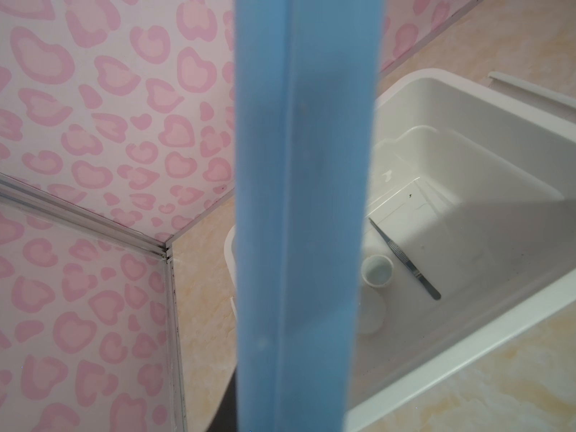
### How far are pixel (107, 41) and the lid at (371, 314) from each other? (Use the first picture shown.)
About 552 mm

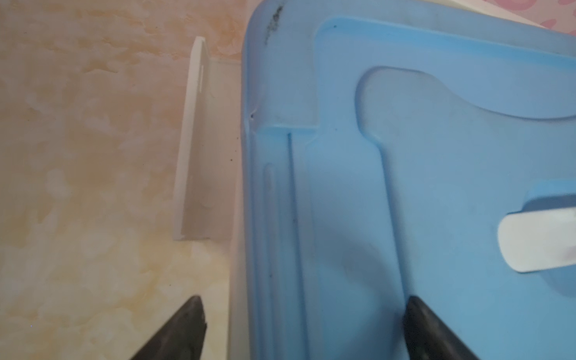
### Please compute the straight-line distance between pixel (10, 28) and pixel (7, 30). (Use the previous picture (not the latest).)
About 6 mm

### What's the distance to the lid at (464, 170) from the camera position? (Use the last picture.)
About 118 mm

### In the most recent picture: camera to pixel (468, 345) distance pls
About 99 mm

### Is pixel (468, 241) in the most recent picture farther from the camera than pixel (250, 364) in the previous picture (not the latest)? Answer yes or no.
Yes

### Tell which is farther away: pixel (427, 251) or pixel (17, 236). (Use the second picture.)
Pixel (17, 236)

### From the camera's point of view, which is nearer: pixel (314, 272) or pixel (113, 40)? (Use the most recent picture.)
Pixel (314, 272)

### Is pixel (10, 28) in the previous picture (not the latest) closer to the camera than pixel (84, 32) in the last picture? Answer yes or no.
No

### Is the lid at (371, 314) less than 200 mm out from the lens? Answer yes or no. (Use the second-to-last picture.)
No

